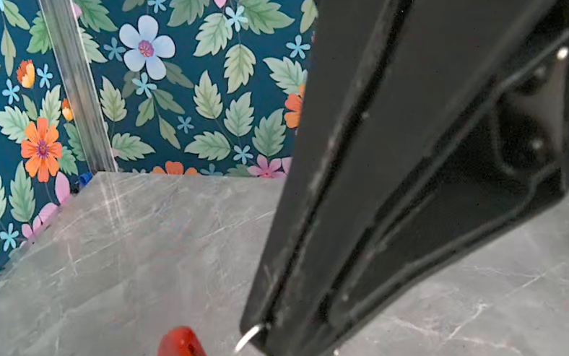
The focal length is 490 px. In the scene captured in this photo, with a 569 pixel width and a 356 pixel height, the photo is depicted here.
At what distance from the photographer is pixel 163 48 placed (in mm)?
709

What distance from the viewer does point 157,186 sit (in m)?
0.71

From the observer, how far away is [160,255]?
1.891ft

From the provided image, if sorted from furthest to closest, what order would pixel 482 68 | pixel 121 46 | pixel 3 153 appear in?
pixel 121 46 > pixel 3 153 > pixel 482 68

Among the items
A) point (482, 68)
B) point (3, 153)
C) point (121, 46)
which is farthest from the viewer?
point (121, 46)

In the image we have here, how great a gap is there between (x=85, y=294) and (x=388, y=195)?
52.0cm

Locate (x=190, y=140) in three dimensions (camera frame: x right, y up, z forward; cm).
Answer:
(-15.8, 5.6, 77.8)

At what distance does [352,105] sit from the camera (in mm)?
95

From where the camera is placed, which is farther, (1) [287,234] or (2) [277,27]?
(2) [277,27]

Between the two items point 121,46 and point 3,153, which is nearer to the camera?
point 3,153

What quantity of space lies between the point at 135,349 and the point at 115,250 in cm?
16.1

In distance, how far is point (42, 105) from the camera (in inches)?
26.73

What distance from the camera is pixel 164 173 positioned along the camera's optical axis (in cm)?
74.0

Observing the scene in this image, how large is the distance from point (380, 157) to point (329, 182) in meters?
0.01

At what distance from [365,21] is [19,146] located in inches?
26.02

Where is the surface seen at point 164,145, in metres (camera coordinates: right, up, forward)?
(-0.204, 0.050, 0.791)

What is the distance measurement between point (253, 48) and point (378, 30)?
61.3cm

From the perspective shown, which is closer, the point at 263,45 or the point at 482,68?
the point at 482,68

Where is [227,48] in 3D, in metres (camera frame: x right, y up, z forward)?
(-0.086, 0.172, 0.694)

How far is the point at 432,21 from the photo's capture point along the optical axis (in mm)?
89

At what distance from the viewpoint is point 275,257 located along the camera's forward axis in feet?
0.31

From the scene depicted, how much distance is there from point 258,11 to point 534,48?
0.61 metres

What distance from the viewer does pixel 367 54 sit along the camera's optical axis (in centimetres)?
9.5
